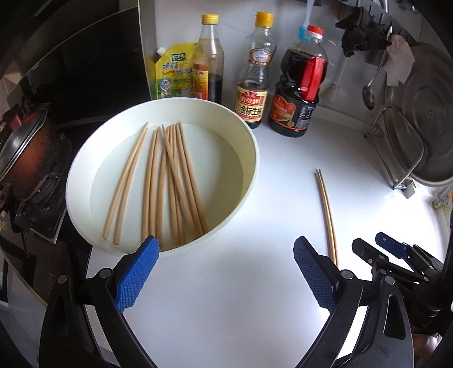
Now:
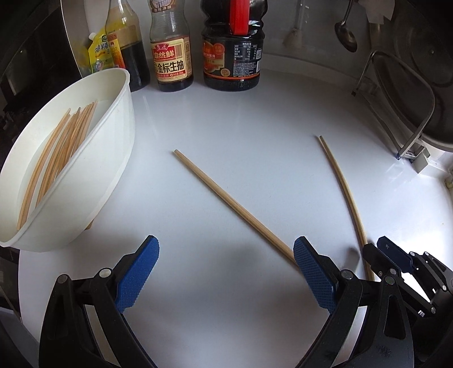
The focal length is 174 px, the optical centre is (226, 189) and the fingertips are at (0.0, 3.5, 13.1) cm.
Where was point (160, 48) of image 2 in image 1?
[249, 95]
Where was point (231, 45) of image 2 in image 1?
[300, 107]
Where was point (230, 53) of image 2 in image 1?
[298, 111]
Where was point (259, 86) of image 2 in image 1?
[305, 133]
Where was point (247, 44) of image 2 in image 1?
[310, 107]
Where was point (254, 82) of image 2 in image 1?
[304, 132]
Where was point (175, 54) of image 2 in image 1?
[258, 102]
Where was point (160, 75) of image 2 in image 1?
[242, 115]
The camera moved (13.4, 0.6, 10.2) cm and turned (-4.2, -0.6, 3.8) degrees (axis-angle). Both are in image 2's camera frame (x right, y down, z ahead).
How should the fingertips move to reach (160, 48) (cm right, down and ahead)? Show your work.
Same point in image 1: (249, 95)
Lens distortion: too large to triangulate
Estimated depth ≈ 18.3 cm
Right of the camera ≈ -9.9 cm
Down from the camera ≈ -21.1 cm
From the fingertips = (right, down, depth) − fingertips = (-9.9, -21.1, 18.3) − (0.0, 3.5, 13.1) = (-9.9, -24.6, 5.2) cm
Is that point where the fingertips would close? no
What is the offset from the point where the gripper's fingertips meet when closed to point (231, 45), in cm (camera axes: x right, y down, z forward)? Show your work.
Same point in image 1: (300, 107)
Lens distortion: too large to triangulate
Estimated depth ≈ 18.3 cm
Right of the camera ≈ 0.7 cm
Down from the camera ≈ -20.3 cm
From the fingertips = (right, down, depth) − fingertips = (0.7, -20.3, 18.3) − (0.0, 3.5, 13.1) = (0.7, -23.8, 5.2) cm
Is that point where the fingertips would close? no
